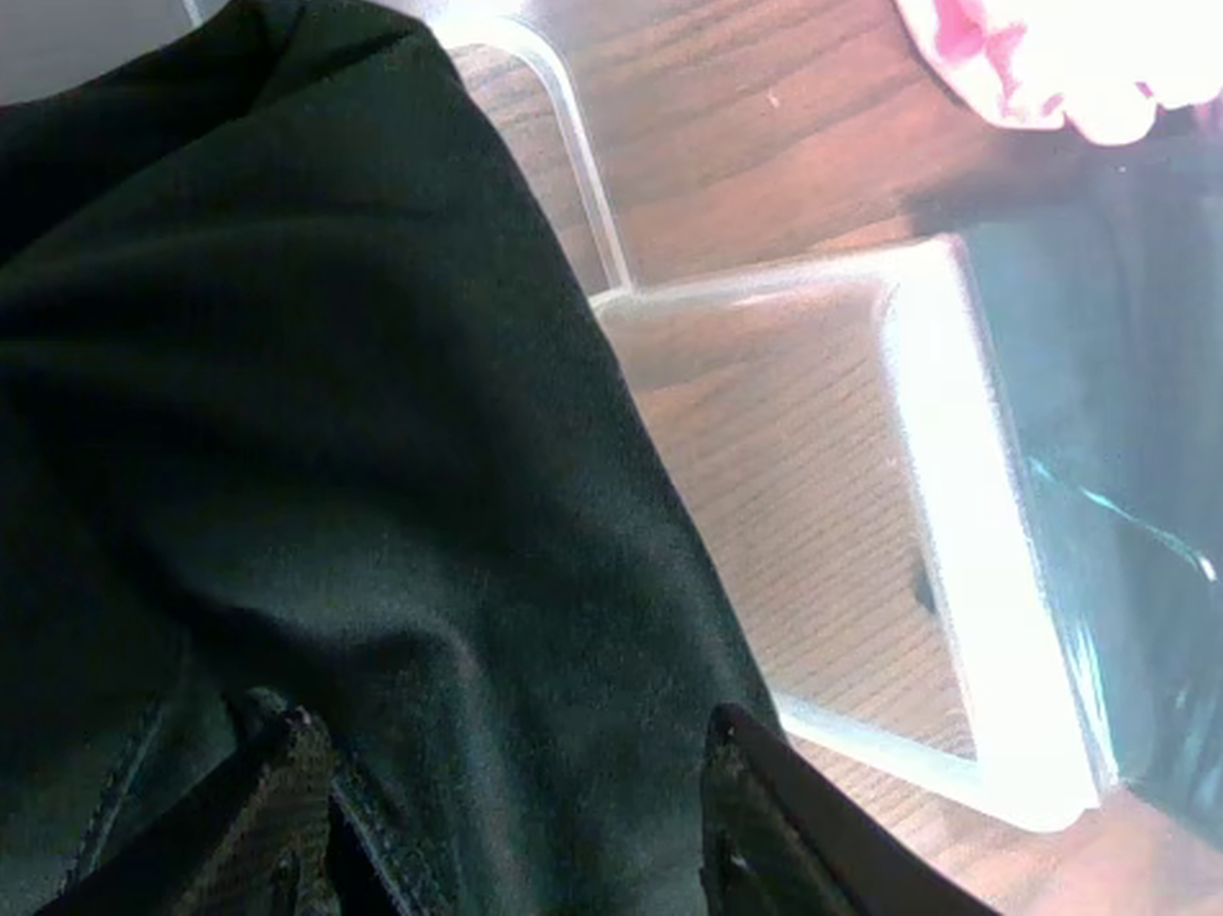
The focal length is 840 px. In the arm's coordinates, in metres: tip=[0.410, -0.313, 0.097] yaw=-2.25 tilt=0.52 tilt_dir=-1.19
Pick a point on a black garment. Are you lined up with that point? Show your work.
Black garment: pixel (196, 450)
Going straight down, the gripper lands at: (425, 667)
Error right in the image: about -0.035 m
Error up in the image: about 0.034 m
Image right, in the arm's axes = (cos(yaw), sin(yaw)) = (cos(-2.25), sin(-2.25)) = (-0.628, -0.778)
Image up, in the arm's axes = (-sin(yaw), cos(yaw)) = (0.778, -0.628)
Move = error right * image right + error up * image up = -0.035 * (-0.628, -0.778) + 0.034 * (0.778, -0.628) = (0.048, 0.006) m
Goal = tip + move = (0.410, -0.313) + (0.048, 0.006) = (0.458, -0.307) m
Length of the move = sqrt(0.048^2 + 0.006^2) = 0.048 m
Lined up (within 0.02 m)? 0.048 >= 0.02, so no
